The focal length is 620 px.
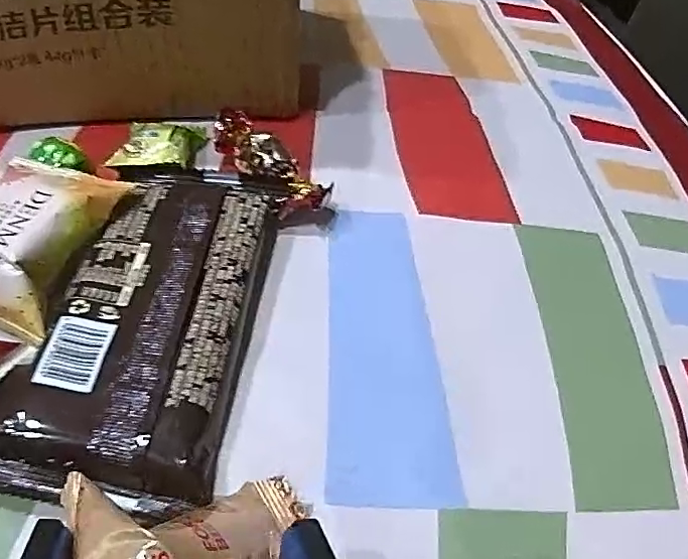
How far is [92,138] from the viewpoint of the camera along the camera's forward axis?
0.807 feet

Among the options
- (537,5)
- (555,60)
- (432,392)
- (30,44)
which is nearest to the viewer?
(432,392)

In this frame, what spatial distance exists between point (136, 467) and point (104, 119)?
6.83 inches

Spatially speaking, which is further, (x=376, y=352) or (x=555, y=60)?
(x=555, y=60)

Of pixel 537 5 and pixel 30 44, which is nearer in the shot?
pixel 30 44

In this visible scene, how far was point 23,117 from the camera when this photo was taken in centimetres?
24.5

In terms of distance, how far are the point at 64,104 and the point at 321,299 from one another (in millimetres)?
148

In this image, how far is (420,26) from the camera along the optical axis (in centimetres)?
35.2

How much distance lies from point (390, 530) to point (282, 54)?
17.9 cm

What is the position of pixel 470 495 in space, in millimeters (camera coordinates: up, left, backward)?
(-54, -35, -153)

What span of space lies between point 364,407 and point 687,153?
241 mm

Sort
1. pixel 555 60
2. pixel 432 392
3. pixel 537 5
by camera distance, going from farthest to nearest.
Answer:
pixel 537 5 → pixel 555 60 → pixel 432 392

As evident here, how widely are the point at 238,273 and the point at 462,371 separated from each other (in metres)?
0.071

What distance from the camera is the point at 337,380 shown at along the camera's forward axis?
0.566 feet

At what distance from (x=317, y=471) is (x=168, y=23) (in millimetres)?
173

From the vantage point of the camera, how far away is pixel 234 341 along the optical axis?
16.5cm

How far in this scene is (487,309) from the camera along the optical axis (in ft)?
0.648

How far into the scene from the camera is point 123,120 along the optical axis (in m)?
0.256

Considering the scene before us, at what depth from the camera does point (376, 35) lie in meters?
0.337

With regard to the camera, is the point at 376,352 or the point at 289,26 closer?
the point at 376,352

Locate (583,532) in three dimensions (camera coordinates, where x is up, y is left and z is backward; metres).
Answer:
(-0.063, -0.067, -0.148)

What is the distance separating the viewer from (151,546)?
3.72 inches

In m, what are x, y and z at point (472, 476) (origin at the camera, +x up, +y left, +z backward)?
(-0.050, -0.036, -0.156)
